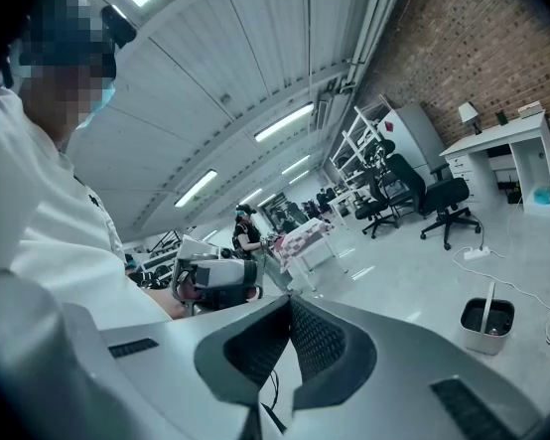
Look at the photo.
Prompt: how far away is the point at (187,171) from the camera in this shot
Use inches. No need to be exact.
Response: 97 in.

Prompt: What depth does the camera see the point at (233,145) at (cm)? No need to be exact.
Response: 286 cm.

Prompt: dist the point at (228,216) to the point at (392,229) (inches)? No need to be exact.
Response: 168 in.

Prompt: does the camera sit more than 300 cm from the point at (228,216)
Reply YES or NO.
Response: YES.

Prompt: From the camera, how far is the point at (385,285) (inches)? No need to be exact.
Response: 43 in.

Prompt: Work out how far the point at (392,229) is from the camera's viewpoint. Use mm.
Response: 1859 mm.

